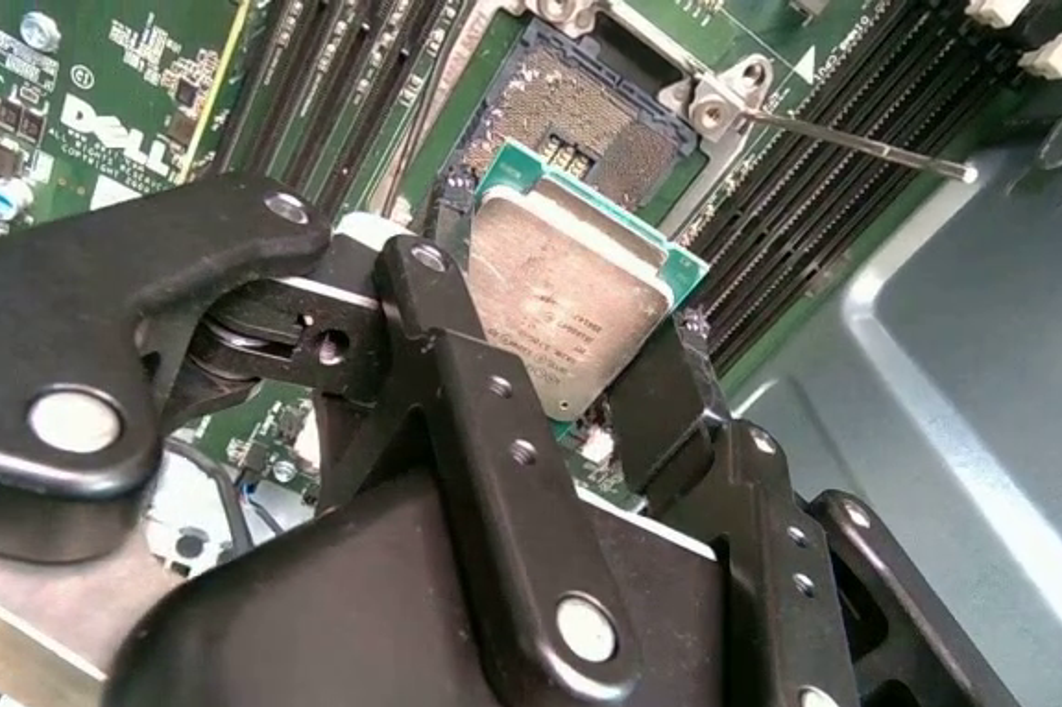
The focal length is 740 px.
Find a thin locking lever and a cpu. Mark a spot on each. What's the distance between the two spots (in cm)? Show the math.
Thin locking lever: pixel (854, 141), depth ≈ 14.3 cm
Cpu: pixel (571, 298), depth ≈ 14.6 cm
Gap across the image ≈ 6.3 cm
Depth gap = 14.6 - 14.3 = 0.3 cm
Distance = sqrt(gap across the image^2 + depth gap^2) = sqrt(6.3^2 + 0.3^2) = 6.3 cm
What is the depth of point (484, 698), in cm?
6.5
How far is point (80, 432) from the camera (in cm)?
6.0
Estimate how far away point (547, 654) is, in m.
0.06
